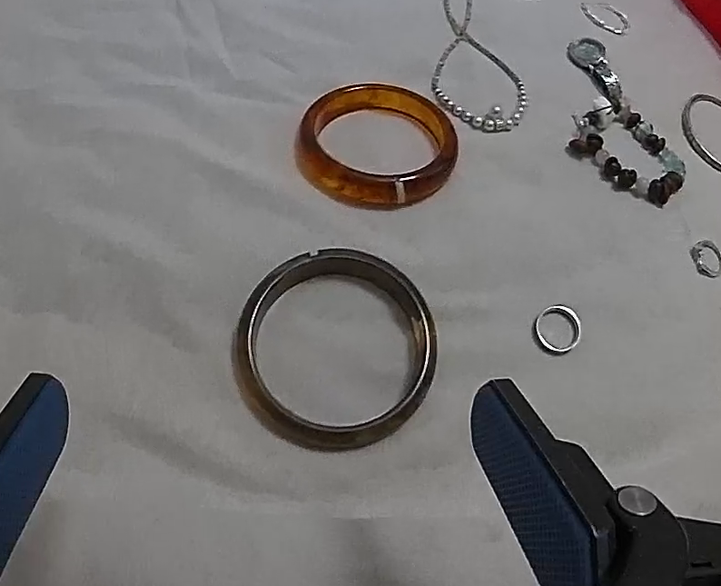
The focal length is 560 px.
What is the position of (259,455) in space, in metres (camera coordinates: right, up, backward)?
(-0.035, -0.060, -0.195)

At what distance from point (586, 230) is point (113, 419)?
0.735ft

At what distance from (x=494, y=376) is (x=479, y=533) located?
0.202ft

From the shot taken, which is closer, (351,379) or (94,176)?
(351,379)

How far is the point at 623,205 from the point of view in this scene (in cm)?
26.2

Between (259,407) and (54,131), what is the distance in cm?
19.3

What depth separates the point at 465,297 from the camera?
0.762ft

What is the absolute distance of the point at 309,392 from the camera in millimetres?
208

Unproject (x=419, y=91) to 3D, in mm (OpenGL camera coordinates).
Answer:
(34, 109, -291)

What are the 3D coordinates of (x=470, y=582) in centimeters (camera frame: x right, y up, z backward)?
(4.2, -10.3, -17.7)

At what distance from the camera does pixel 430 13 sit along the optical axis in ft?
1.084

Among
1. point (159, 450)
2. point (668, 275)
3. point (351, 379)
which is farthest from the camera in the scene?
point (668, 275)

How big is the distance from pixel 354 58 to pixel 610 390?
0.222 metres

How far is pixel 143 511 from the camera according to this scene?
180 mm

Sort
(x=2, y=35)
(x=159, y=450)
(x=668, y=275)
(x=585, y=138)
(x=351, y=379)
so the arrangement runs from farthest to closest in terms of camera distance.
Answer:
(x=2, y=35)
(x=585, y=138)
(x=668, y=275)
(x=351, y=379)
(x=159, y=450)

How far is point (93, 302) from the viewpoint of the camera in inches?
8.56

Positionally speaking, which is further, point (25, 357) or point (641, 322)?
point (641, 322)

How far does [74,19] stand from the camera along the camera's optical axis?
1.036 ft

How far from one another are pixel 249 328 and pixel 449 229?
3.90 inches

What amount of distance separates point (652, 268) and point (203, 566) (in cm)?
23.2

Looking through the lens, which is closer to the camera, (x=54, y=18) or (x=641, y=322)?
(x=641, y=322)

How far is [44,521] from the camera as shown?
0.172 meters

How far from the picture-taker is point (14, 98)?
0.274 metres
